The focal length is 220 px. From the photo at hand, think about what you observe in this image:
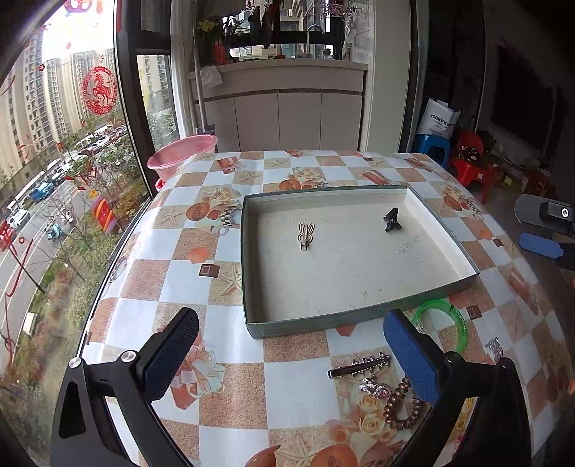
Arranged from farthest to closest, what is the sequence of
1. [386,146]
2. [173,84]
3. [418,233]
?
1. [386,146]
2. [173,84]
3. [418,233]

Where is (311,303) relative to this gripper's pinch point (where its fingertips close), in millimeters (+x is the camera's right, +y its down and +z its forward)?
(23, 27, 101)

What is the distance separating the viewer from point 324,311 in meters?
0.225

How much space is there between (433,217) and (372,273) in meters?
0.155

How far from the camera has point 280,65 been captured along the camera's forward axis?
1.046 m

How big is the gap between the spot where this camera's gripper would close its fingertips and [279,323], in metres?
0.060

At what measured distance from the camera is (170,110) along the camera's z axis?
118.0 cm

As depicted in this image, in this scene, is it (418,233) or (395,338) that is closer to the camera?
(395,338)

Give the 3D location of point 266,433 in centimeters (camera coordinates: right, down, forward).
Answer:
(-2.0, 15.9, 13.8)

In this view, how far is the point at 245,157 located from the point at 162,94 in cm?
117.5

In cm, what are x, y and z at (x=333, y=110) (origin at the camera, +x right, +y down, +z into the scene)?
(29.6, -91.9, 129.2)

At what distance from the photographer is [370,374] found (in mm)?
175

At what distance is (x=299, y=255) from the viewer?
0.281 meters

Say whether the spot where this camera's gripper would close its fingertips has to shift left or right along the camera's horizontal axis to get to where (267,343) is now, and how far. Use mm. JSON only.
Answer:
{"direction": "left", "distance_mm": 22}

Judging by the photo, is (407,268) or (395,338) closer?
(395,338)

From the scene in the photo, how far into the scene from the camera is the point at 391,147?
1363mm

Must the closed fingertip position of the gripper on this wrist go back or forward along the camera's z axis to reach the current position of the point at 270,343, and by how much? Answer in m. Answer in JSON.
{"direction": "forward", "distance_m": 0.072}

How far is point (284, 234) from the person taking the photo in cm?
31.2

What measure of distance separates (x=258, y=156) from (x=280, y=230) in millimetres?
306

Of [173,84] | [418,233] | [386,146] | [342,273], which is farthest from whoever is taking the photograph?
[386,146]

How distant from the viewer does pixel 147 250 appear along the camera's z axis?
0.278m

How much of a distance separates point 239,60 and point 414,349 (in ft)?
6.753

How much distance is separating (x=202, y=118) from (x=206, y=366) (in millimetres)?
1459

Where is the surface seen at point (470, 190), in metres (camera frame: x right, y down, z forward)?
(1.650, -0.501, 1.483)

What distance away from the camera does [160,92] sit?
39.40 inches

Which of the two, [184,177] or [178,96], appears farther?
[178,96]

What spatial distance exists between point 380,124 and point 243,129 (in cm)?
93.7
